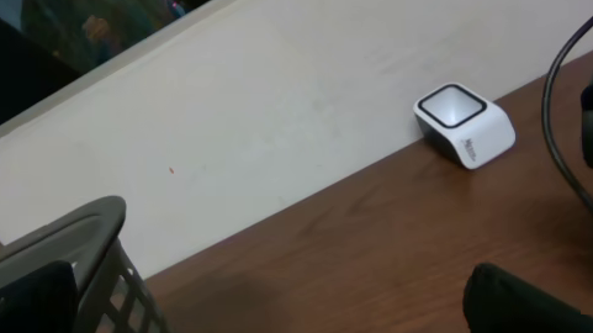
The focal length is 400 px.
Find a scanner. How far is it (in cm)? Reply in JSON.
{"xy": [465, 125], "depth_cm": 55.9}
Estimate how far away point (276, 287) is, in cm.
56.5
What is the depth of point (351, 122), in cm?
69.3
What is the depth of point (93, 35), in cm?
65.7
